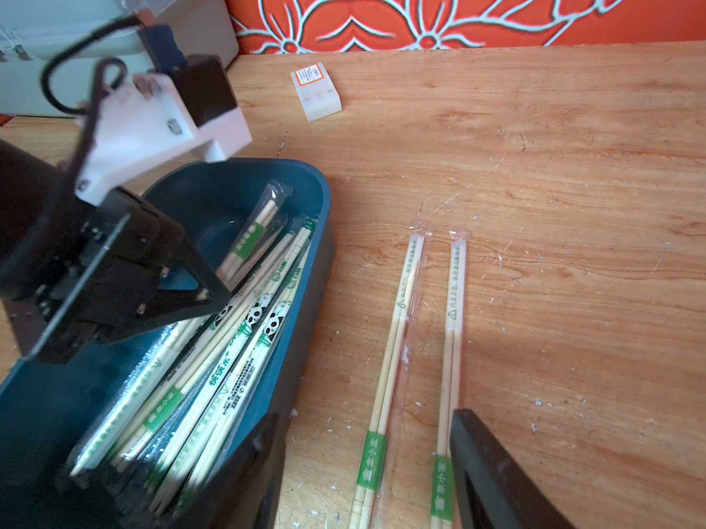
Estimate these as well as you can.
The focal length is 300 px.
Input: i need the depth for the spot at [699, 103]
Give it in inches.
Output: ~11.2 inches.
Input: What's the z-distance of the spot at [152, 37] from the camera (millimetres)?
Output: ~148 millimetres.
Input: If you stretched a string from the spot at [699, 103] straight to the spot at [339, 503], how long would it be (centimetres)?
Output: ~47.5 centimetres.
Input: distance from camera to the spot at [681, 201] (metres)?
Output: ~0.234 metres.
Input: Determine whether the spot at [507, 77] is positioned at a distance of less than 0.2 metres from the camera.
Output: No.
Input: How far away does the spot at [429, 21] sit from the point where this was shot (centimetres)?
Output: ~42.0 centimetres.
